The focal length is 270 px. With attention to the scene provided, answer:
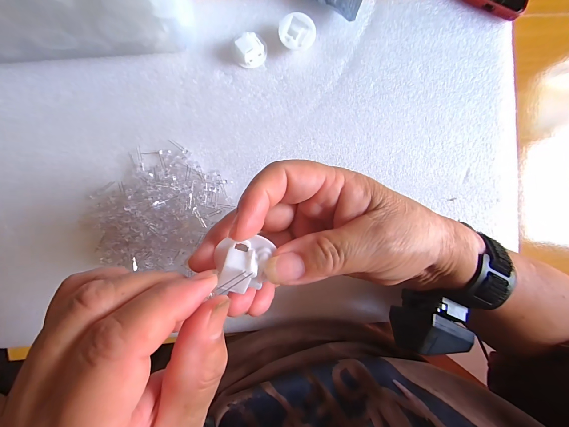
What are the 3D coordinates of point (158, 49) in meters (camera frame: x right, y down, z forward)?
(-0.117, -0.152, 0.246)

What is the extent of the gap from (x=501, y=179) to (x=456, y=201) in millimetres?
51

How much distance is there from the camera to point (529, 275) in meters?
0.195

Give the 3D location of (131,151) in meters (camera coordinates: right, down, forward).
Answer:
(-0.143, -0.059, 0.248)

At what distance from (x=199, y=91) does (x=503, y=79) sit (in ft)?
0.995

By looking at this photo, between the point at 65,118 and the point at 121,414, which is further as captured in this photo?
the point at 65,118

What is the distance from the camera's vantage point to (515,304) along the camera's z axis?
0.193 meters

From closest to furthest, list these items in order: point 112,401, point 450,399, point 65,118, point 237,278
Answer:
point 112,401 → point 237,278 → point 450,399 → point 65,118

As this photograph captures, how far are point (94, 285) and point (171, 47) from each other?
0.781 feet

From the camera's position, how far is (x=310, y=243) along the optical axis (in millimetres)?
130

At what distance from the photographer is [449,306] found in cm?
19.6

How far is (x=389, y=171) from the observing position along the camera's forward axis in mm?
263

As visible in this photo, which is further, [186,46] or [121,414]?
[186,46]

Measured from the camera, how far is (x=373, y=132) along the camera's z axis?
261 mm

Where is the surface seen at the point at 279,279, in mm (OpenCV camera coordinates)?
(-2, 31, 125)

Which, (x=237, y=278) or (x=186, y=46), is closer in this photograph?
(x=237, y=278)

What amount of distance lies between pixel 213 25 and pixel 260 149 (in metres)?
0.125

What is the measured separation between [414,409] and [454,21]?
13.40 inches

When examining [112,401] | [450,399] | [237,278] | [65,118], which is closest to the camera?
[112,401]

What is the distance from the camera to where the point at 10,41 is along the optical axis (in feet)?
0.727

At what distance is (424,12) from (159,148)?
290 mm

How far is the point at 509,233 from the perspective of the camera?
0.270 meters

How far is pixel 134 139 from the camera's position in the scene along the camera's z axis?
0.249 m
